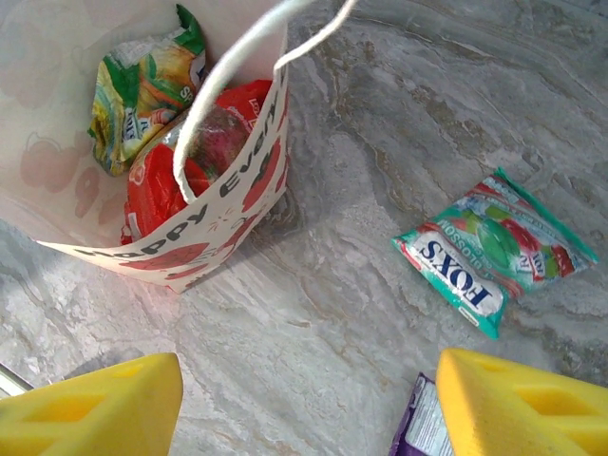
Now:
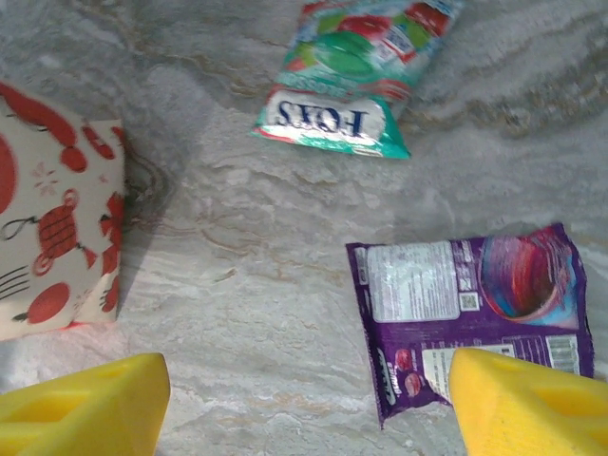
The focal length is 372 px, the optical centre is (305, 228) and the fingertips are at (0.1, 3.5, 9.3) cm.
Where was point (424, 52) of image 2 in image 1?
[547, 281]
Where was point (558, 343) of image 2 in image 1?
out of view
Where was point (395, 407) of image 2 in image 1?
out of view
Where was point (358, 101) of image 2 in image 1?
[489, 282]
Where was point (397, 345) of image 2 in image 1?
out of view
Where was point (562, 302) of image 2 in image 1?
out of view
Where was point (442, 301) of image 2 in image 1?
out of view
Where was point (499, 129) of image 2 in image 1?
[556, 359]
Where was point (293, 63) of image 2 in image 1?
[458, 221]
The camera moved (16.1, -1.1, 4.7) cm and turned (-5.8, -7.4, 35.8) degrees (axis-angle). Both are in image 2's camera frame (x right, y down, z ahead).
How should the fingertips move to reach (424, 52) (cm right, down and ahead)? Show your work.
In image 1: (547, 281)
Lens distortion: small
Corrected for the turn = (547, 281) rotated by (5.8, 7.4, -35.8) degrees = (594, 65)
Disparity in x = 594 - 424 = 170 px
Pixels from centre = 594 - 305 = 289 px
Depth = (focal length * move right - pixels from centre * move ahead) / disparity = (372 * 16.1 - 289 * 4.7) / 170 = (5989.2 - 1358.3) / 170 = 4630.9 / 170 = 27.2 cm
Right of the camera: about 8.8 cm
Down from the camera: about -13.0 cm
Offset = (right, down, depth) - fingertips = (8.8, -13.0, 27.2) - (0.1, 3.5, 9.3) = (8.7, -16.5, 17.9) cm
Would closing now pinch that exact spot? no
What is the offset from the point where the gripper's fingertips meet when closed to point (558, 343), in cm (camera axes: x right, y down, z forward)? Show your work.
In image 1: out of view, so can't triangulate
Depth: about 24.1 cm
Right of the camera: about 16.6 cm
Down from the camera: about 7.6 cm
Offset = (right, down, depth) - fingertips = (16.6, 7.6, 24.1) - (0.1, 3.5, 9.3) = (16.5, 4.1, 14.8) cm
Would closing now pinch that exact spot? no
